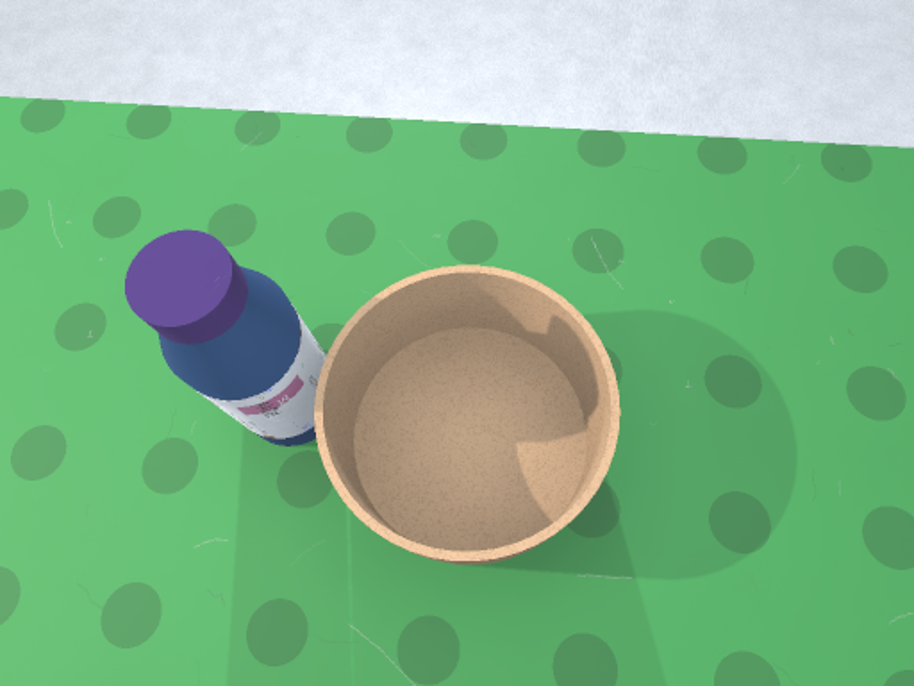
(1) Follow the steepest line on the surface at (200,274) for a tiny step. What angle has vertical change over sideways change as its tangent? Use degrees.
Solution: 0
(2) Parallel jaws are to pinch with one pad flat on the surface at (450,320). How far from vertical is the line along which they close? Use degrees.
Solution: 87
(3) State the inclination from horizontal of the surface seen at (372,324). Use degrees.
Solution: 89
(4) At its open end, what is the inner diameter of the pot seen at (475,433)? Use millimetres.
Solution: 101
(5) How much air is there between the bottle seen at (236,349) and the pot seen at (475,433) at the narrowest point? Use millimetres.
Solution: 5
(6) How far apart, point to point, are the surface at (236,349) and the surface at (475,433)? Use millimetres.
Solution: 115
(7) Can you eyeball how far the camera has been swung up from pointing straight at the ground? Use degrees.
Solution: 21
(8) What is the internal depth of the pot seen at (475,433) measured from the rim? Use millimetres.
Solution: 51
